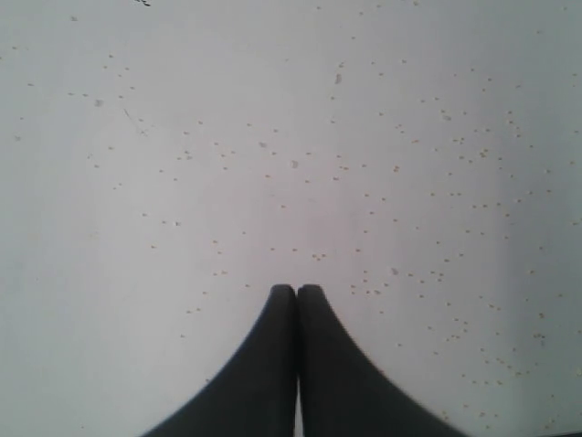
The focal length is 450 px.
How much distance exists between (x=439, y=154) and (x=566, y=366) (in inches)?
6.04

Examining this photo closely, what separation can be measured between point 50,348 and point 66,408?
39 millimetres

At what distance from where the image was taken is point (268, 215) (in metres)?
0.28

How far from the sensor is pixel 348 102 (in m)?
0.28

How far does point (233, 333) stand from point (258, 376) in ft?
0.72

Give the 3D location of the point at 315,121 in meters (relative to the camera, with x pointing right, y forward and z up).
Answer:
(0.015, 0.280, 0.061)

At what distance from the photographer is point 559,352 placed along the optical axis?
0.29 metres

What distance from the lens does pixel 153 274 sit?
0.29 m

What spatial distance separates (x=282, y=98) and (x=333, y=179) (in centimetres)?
6.0

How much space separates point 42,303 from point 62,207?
62 mm

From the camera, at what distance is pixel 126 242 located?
28.4cm

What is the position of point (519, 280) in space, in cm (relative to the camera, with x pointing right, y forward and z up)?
(14.2, 28.5, -3.8)

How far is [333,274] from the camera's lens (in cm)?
28.6

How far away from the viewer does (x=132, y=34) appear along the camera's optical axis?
0.28 meters

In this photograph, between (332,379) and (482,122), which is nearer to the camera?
(332,379)

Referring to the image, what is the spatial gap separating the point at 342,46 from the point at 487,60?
0.09 m

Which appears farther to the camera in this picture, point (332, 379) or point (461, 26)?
point (461, 26)

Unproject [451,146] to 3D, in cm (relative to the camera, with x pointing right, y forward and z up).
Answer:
(10.0, 28.0, 4.5)

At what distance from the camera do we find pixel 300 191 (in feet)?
0.93

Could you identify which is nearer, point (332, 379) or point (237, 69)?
point (332, 379)

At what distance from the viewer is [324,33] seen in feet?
0.91
